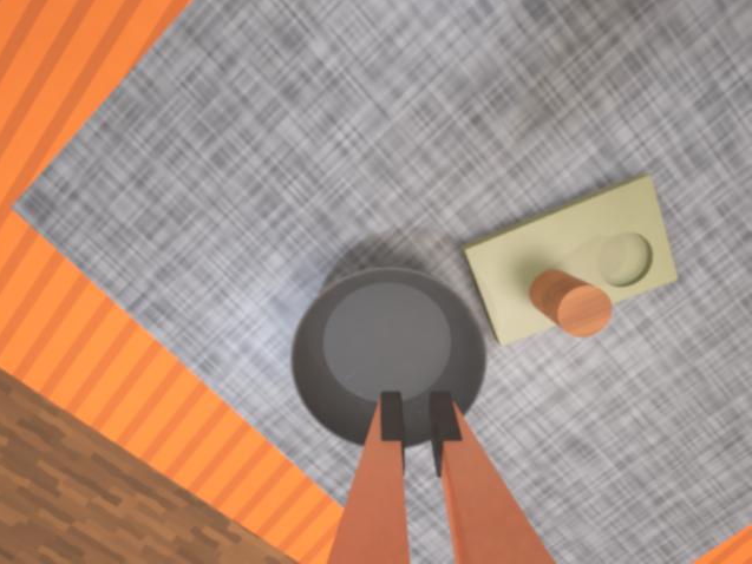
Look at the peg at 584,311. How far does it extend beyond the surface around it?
Approximately 0.04 meters.

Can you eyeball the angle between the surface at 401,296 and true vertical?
Approximately 90 degrees.

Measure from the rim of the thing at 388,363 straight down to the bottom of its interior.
Approximately 0.03 meters.

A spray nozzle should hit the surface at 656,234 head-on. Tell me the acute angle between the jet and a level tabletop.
Approximately 90 degrees.

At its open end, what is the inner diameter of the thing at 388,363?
Approximately 0.11 meters.

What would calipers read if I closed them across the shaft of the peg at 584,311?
Approximately 0.03 meters.

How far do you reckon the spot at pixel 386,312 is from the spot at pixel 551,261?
Approximately 0.10 meters.

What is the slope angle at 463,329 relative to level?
Approximately 54 degrees.

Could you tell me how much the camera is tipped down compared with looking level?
Approximately 77 degrees.

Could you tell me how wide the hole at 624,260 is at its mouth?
Approximately 0.03 meters.

